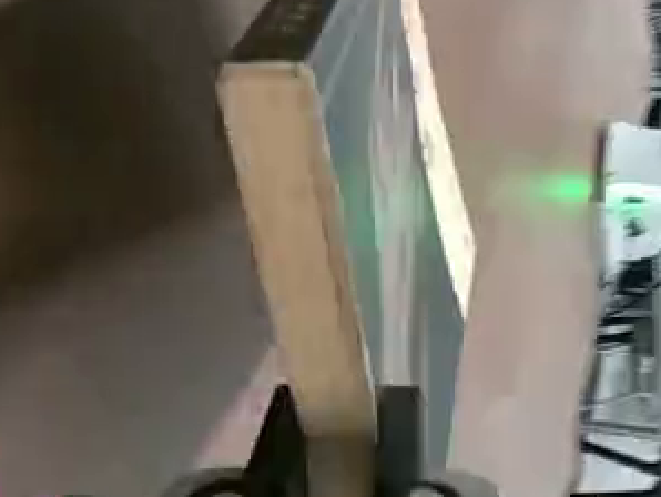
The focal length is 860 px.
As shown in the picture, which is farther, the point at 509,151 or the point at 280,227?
the point at 509,151

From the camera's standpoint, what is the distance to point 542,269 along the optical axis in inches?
33.17

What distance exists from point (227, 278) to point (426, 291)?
126mm

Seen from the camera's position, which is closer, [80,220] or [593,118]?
[80,220]

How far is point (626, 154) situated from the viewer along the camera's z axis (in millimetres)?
1172

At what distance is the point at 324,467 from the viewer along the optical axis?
0.450ft

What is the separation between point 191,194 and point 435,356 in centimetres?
11.7

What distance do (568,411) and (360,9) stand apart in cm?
95.6

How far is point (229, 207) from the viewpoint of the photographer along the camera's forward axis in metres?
0.320

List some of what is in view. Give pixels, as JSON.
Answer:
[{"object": "book", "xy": [360, 143]}]

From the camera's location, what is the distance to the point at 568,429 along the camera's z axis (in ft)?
3.404

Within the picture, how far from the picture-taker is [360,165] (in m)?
0.137

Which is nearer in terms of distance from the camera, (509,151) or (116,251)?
(116,251)

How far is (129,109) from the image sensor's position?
265 millimetres

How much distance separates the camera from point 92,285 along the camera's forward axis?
0.257 meters

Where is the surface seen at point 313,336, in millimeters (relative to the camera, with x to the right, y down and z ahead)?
(-2, 12, 124)

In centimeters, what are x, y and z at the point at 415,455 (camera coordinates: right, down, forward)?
(1.2, 2.9, 12.6)

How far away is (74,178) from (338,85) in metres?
0.145
